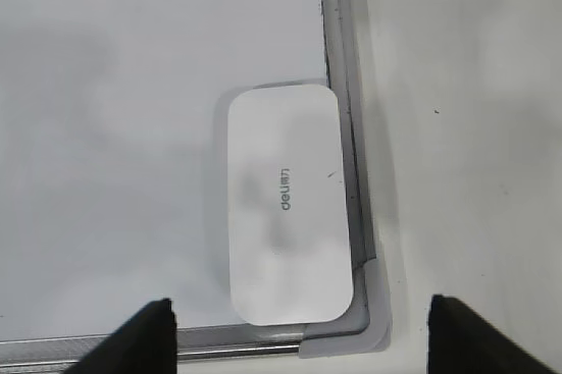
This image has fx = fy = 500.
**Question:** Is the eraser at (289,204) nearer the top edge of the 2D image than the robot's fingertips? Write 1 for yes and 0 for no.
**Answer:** 1

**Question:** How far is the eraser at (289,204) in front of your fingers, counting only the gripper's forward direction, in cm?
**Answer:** Approx. 13.3 cm

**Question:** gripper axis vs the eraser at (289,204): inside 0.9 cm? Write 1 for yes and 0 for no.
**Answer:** 0

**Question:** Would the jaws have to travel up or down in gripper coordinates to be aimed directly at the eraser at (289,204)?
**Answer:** Down

